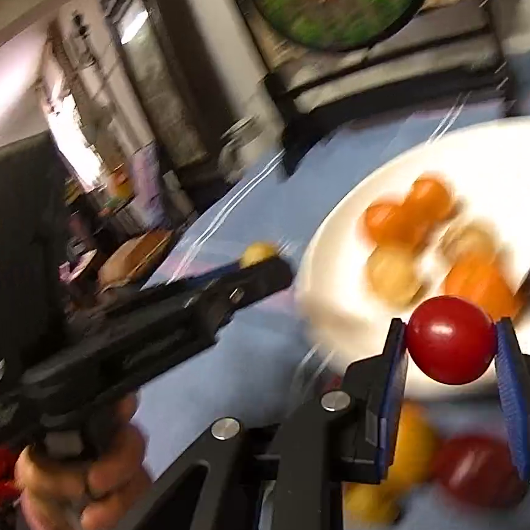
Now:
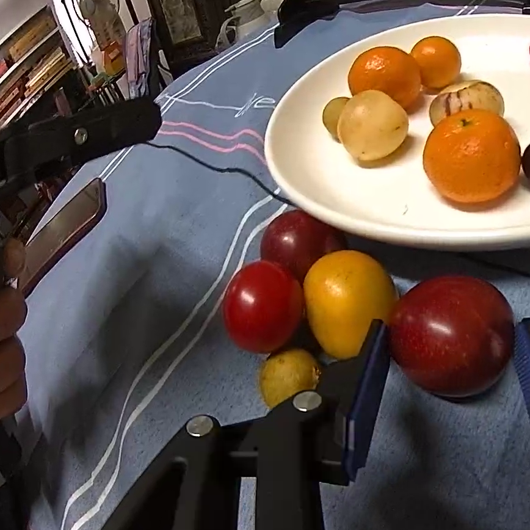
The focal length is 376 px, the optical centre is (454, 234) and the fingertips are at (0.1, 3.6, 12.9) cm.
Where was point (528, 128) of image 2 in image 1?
[523, 251]
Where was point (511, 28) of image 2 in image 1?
[493, 145]
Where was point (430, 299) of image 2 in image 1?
[463, 448]
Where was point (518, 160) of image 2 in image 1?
[516, 297]
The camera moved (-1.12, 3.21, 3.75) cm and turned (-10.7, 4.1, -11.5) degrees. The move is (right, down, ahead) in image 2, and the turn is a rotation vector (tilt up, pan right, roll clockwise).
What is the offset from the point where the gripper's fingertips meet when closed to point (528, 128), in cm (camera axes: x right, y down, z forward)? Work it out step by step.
In image 1: (523, 251)
Lens distortion: too large to triangulate
Depth by eye ≈ 21.2 cm
Right of the camera ≈ 4.4 cm
Down from the camera ≈ -6.2 cm
Offset = (right, down, depth) − fingertips = (4.4, -6.2, 21.2) − (0.1, 3.6, 12.9) = (4.3, -9.8, 8.3) cm
Between the fingers? no
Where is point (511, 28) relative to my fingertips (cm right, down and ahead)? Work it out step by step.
In image 1: (493, 145)
Lens distortion: too large to triangulate
Depth by eye ≈ 27.8 cm
Right of the camera ≈ 4.8 cm
Down from the camera ≈ -17.2 cm
Offset = (right, down, depth) − fingertips = (4.8, -17.2, 27.8) − (0.1, 3.6, 12.9) = (4.7, -20.8, 14.9) cm
Between the fingers? no
